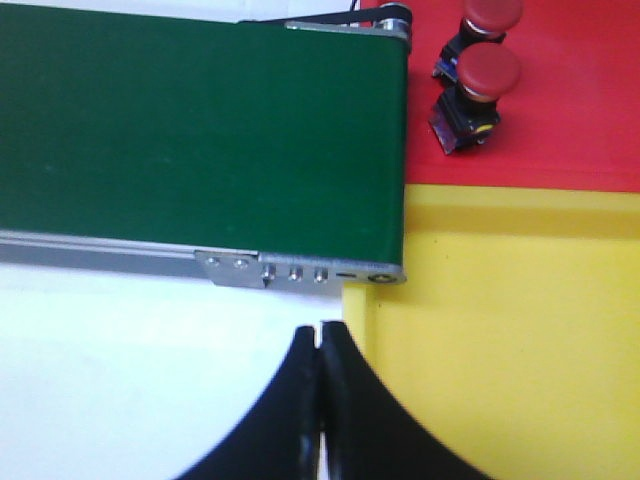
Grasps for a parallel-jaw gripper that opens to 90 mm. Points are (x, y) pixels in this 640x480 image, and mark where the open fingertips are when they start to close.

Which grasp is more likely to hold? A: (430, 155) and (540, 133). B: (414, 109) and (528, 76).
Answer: B

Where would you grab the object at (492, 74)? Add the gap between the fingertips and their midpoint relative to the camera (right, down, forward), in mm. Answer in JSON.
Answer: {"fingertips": [[430, 78], [516, 117]], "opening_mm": 60, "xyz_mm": [100, -84, 319]}

